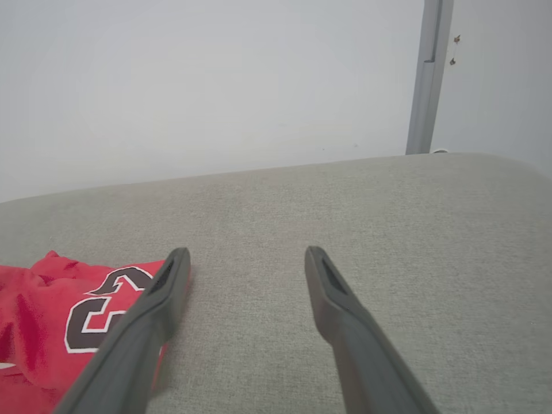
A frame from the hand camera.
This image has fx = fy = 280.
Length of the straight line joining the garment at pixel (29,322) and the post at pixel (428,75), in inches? 28.7in
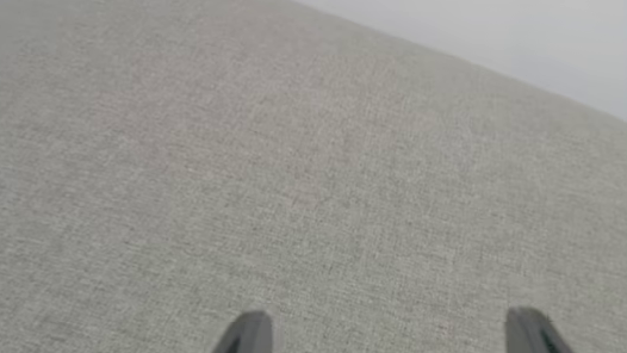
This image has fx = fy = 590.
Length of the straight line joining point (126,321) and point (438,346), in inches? 4.4in
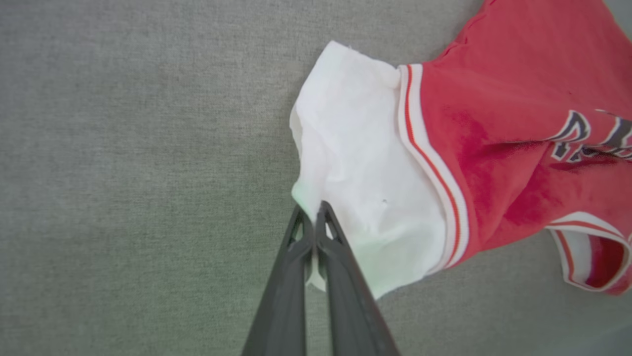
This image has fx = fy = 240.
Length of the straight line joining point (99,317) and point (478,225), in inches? 7.9in
